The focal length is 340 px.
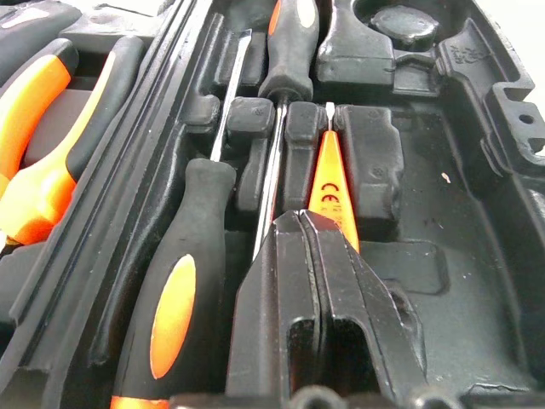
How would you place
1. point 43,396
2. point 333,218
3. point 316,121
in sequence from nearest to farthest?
point 43,396 → point 333,218 → point 316,121

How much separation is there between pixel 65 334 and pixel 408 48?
0.183 meters

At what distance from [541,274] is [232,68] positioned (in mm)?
143

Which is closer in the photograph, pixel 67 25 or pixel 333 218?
pixel 333 218

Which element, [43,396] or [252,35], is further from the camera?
[252,35]

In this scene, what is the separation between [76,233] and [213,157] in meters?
0.051

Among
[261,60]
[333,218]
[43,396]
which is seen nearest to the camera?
[43,396]

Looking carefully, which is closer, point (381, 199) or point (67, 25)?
point (381, 199)

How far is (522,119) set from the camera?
12.1cm

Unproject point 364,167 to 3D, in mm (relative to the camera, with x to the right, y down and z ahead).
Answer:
(31, -13, 114)

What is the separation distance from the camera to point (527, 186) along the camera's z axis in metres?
0.109

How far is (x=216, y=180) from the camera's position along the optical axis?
11.1 cm

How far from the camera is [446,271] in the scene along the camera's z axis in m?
0.110

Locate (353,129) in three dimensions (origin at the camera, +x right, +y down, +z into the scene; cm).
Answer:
(3.0, -2.8, 12.3)

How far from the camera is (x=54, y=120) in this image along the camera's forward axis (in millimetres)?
134

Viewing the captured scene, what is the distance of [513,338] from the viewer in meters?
0.098

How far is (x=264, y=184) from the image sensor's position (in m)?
0.115

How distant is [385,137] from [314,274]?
7.5 cm

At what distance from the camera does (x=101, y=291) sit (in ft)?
0.282

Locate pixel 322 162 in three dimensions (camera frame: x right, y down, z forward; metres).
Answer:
(0.018, -0.015, 0.118)

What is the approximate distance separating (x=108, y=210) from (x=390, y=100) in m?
0.125

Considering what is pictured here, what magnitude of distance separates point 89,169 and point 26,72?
69 mm

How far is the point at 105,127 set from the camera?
11.8 cm
